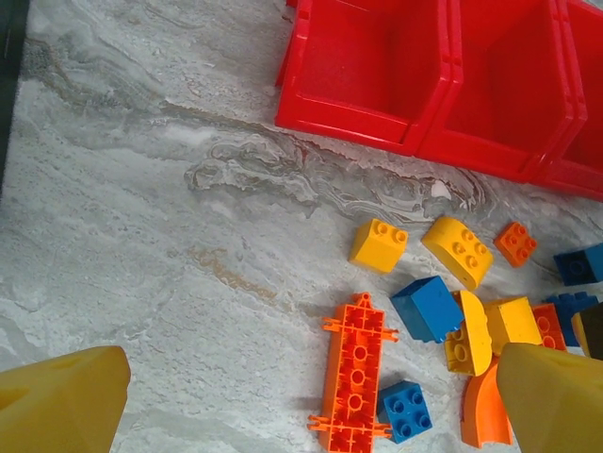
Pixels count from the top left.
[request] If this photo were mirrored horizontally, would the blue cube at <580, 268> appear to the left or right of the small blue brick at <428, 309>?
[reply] left
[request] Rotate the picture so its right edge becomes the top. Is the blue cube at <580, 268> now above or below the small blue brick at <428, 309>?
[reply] above
